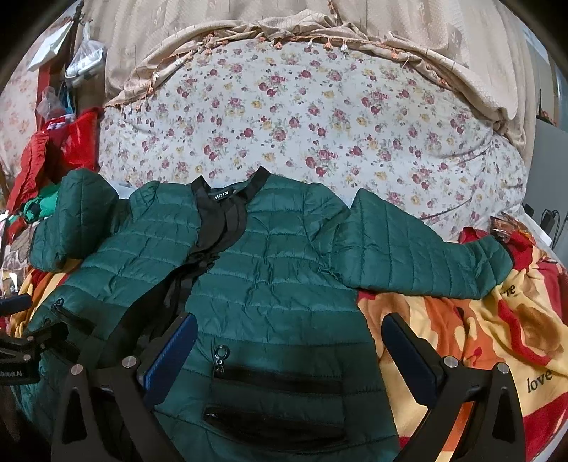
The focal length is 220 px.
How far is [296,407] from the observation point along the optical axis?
144 mm

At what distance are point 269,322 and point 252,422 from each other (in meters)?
0.104

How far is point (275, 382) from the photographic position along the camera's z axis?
16.1 cm

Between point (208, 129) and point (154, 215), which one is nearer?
point (154, 215)

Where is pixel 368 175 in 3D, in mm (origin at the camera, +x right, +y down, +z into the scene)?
(188, -174, 454)

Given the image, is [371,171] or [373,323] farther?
[371,171]

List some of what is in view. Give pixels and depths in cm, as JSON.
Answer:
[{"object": "flowered bedspread", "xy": [320, 117], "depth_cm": 44.3}]

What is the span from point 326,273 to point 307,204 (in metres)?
0.142

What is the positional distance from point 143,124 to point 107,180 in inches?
8.77

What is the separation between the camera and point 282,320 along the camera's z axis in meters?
0.218

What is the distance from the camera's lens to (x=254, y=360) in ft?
0.582

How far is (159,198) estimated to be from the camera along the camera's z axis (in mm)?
402

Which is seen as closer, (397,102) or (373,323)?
(373,323)

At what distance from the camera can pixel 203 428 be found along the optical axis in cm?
12.1

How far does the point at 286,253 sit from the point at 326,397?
21.0 centimetres

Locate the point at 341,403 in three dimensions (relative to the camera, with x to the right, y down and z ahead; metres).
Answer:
(0.046, 0.126, 0.146)

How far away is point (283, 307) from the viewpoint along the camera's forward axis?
235 millimetres

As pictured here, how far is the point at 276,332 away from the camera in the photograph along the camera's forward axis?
8.09 inches
